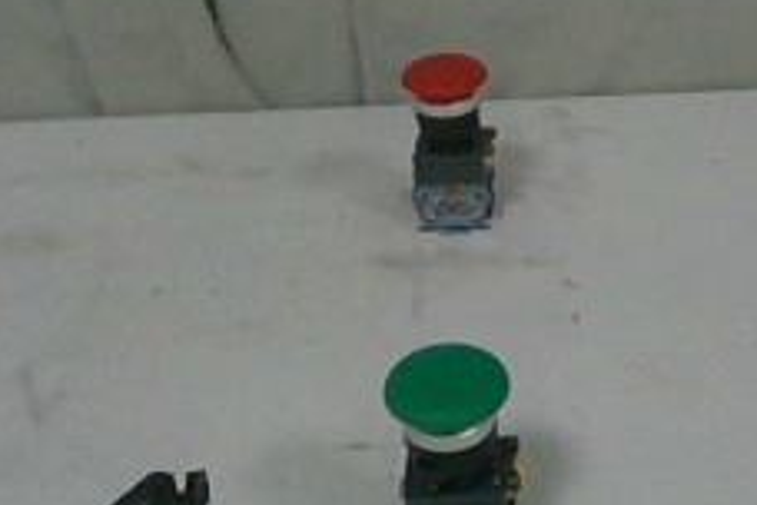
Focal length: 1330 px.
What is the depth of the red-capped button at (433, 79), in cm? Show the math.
True size ≈ 3.7 cm
Opposite edges: (403, 79), (486, 79)
Apparent size = 486 - 403 = 83 px
Depth = focal length * true size / apparent size = 1330 * 3.7 / 83 = 59.3 cm
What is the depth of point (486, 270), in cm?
58.5
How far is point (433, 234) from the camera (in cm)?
61.2
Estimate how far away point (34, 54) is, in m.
0.691
